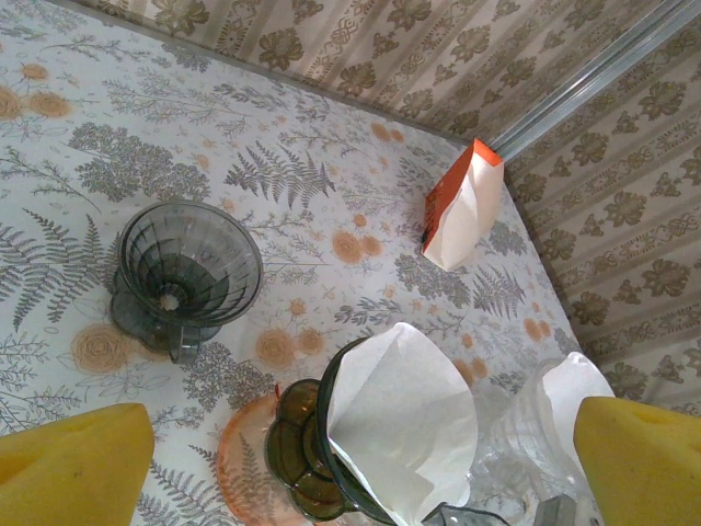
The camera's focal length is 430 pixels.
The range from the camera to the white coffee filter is 0.280 metres.
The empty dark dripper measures 0.098 metres across.
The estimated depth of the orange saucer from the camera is 0.344 metres.
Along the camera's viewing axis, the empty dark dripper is 0.371 metres out.
